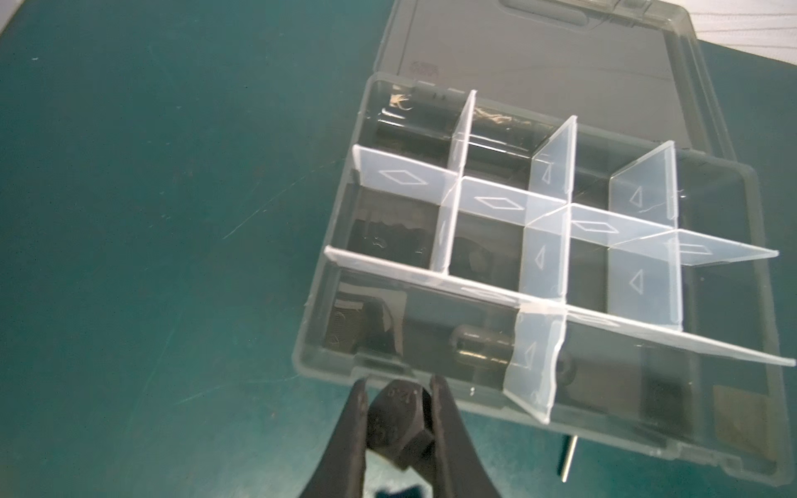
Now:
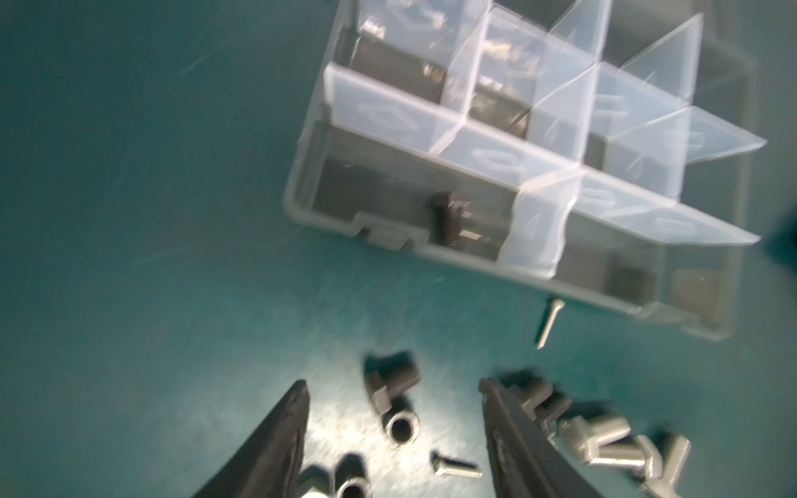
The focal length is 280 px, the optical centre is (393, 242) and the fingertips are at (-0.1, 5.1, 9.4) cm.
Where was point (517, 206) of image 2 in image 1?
[518, 326]
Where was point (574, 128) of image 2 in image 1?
[557, 261]
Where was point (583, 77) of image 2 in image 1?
[561, 212]
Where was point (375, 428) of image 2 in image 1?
out of view
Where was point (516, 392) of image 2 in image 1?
out of view
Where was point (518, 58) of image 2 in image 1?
[497, 201]
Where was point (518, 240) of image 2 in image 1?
[521, 366]
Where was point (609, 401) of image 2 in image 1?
out of view
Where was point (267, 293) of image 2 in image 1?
[282, 427]
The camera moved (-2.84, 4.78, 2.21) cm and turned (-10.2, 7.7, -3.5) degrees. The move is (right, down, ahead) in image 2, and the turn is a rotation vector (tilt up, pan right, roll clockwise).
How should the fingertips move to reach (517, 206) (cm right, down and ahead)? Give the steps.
Match in image 1: (518, 326)
Lens distortion: small, but non-square pixels can throw off triangulation
Depth by eye ≈ 20.1 cm
Right of the camera ≈ 8.9 cm
Down from the camera ≈ -2.4 cm
From the fingertips = (right, down, depth) − fingertips = (8.9, -2.4, 20.1) − (-0.1, 5.1, 9.4) = (9.0, -7.5, 10.7) cm
Is that point where the fingertips would close? no
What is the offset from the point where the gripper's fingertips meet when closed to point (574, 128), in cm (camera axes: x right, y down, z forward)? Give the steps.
Match in image 1: (557, 261)
Lens distortion: small, but non-square pixels can throw off triangulation
Depth by eye ≈ 16.4 cm
Right of the camera ≈ 10.6 cm
Down from the camera ≈ -6.2 cm
From the fingertips = (right, down, depth) − fingertips = (10.6, -6.2, 16.4) − (-0.1, 5.1, 9.4) = (10.7, -11.3, 7.0) cm
Is that point where the fingertips would close? no
